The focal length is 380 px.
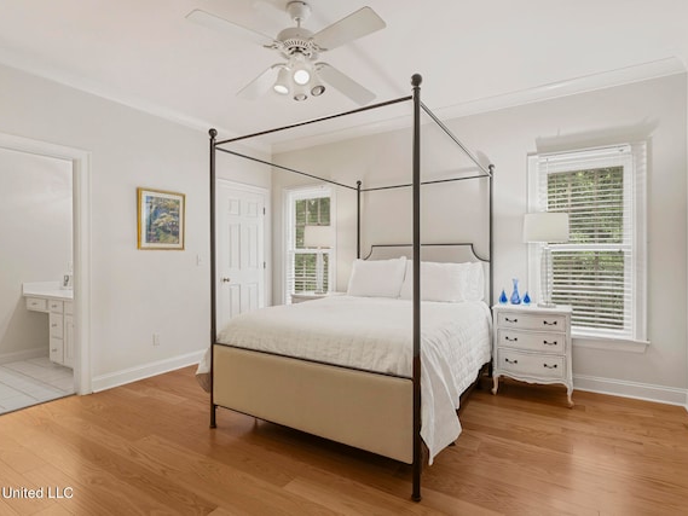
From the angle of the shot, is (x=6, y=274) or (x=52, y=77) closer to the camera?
(x=52, y=77)

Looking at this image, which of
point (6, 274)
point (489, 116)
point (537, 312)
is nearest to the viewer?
point (537, 312)

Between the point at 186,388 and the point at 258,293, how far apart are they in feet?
6.17

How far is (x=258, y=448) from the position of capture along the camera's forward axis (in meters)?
2.42

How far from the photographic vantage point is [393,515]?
177 cm

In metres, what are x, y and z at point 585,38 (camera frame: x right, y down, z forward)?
(1.70, -1.55, 2.63)

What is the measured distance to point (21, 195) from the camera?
15.3 feet

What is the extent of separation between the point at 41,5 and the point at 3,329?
3.77 meters

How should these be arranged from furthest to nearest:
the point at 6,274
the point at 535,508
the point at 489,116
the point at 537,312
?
the point at 6,274
the point at 489,116
the point at 537,312
the point at 535,508

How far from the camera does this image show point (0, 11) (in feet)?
8.01

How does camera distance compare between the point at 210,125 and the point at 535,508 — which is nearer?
the point at 535,508

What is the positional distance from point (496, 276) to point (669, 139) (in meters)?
1.76

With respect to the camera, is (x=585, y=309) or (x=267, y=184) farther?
(x=267, y=184)

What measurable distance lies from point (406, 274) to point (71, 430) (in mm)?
2980

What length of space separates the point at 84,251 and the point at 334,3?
2.91 meters

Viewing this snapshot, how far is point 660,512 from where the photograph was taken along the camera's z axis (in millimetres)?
1763

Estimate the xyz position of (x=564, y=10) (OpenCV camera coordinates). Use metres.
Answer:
(1.37, -1.54, 2.33)

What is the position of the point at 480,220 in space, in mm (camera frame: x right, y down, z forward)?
(1402, -384, 3861)

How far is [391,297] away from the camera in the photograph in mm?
3808

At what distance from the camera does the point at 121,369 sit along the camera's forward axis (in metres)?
3.72

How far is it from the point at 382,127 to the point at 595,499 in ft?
12.6

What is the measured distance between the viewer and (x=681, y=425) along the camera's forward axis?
8.66 feet

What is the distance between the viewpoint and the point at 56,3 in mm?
2350
